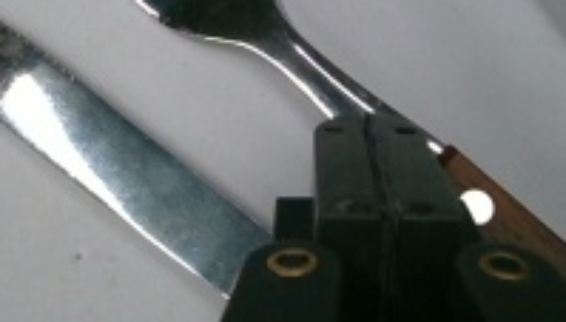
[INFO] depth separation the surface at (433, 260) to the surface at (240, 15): 5 centimetres
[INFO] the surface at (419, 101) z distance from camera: 12 centimetres
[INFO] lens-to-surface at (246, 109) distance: 12 centimetres
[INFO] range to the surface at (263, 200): 11 centimetres
